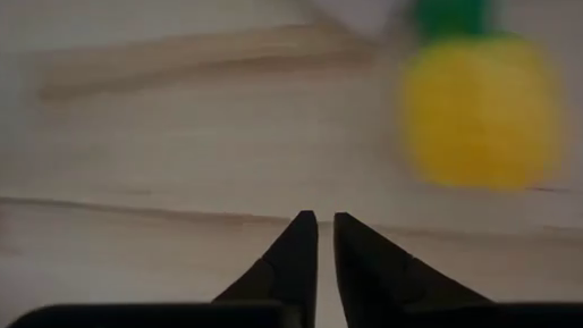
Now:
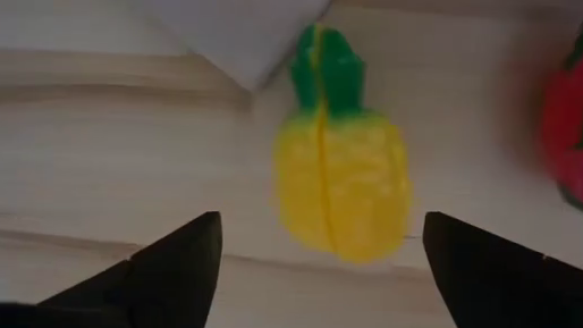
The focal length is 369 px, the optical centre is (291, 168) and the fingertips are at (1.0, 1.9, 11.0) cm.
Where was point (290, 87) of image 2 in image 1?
[413, 29]
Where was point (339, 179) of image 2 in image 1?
[490, 104]
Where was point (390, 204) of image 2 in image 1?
[546, 131]
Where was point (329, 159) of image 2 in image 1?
[475, 82]
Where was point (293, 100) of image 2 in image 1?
[418, 38]
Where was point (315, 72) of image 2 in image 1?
out of view
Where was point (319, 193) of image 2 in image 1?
[468, 121]
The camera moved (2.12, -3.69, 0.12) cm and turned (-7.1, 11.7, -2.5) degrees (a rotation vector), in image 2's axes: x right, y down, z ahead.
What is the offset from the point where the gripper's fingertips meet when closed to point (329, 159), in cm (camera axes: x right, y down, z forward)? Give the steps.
In image 1: (475, 82)
Lens distortion: small
With the camera's turn undone = (475, 82) rotated by (7.1, -11.7, 2.5) degrees = (397, 47)
Disparity in y = 47 - 159 = -112 px
Pixels from centre = 47 - 168 = -121 px
Depth = (focal length * move down - pixels from centre * move ahead) / disparity = (369 * (-3.69) - (-121) * 0.12) / (-112) = (-1361.61 - (-14.52)) / (-112) = -1347.09 / (-112) = 12.0 cm
Right of the camera = (x - centre x) * depth / focal length = (329 - 291) * 12.0 / 369 = 1.2 cm
Down from the camera = (y - centre y) * depth / focal length = (159 - 168) * 12.0 / 369 = -0.3 cm
Offset = (right, down, depth) - fingertips = (1.2, -0.3, 12.0) - (1.0, 1.9, 11.0) = (0.2, -2.2, 1.0) cm
Would closing now pinch that exact spot? no
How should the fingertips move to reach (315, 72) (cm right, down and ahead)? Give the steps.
In image 1: out of view, so can't triangulate
Estimated depth: about 11.8 cm
Right of the camera = (x - centre x) * depth / focal length = (315 - 291) * 11.8 / 369 = 0.8 cm
Down from the camera = (y - centre y) * depth / focal length = (72 - 168) * 11.8 / 369 = -3.1 cm
Offset = (right, down, depth) - fingertips = (0.8, -3.1, 11.8) - (1.0, 1.9, 11.0) = (-0.2, -5.0, 0.8) cm
Would closing now pinch that exact spot? no
